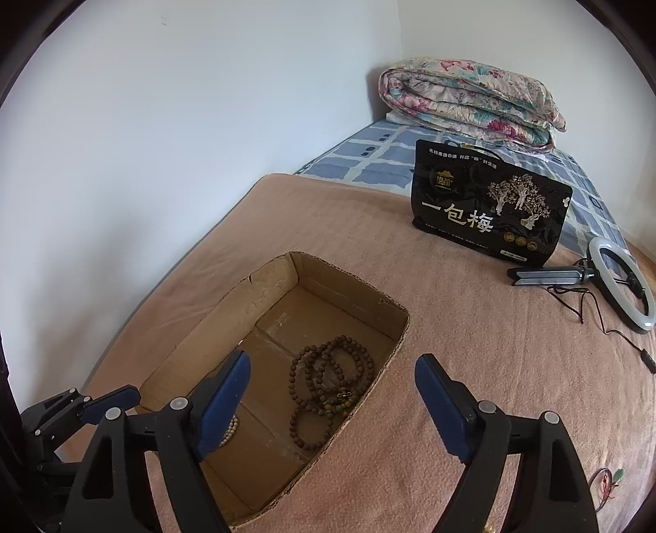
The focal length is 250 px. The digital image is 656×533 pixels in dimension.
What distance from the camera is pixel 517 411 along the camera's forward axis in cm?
19.3

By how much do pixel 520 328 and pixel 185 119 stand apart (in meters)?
0.604

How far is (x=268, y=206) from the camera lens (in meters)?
0.474

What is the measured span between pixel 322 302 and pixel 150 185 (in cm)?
34.0

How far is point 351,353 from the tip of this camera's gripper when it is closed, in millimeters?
135

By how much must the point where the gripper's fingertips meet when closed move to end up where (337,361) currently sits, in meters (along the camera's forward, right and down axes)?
(0.128, 0.007, 0.044)

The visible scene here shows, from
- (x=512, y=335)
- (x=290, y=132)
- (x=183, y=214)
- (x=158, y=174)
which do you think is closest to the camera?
(x=512, y=335)

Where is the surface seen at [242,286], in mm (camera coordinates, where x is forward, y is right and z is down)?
(272, -99, 2)

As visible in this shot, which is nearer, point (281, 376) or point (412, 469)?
point (412, 469)

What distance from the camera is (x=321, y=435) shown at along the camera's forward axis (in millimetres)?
209

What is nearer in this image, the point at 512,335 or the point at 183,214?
the point at 512,335

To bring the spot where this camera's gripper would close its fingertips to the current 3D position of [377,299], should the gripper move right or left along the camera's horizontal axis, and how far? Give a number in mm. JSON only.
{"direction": "right", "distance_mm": 46}

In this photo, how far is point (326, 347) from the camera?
0.861ft

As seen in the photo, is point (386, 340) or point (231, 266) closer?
point (386, 340)

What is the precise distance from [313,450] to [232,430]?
0.087m

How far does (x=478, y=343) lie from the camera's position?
0.255m

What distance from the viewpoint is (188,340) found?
234 mm

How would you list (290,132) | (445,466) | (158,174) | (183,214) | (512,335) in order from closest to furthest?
(445,466)
(512,335)
(158,174)
(183,214)
(290,132)

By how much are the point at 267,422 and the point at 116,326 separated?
0.339 meters

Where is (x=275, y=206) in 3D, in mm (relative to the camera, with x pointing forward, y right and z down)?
(472, -107, -154)

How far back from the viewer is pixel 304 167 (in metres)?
0.630

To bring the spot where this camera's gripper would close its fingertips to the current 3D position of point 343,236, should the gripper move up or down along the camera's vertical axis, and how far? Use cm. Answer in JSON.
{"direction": "up", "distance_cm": 11.3}

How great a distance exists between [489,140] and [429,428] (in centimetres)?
99.6

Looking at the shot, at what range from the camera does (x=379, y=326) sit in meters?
0.272

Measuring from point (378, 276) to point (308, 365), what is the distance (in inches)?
6.05

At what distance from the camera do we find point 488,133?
687mm

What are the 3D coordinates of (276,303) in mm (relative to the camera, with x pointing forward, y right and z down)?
(319, -69, 24)
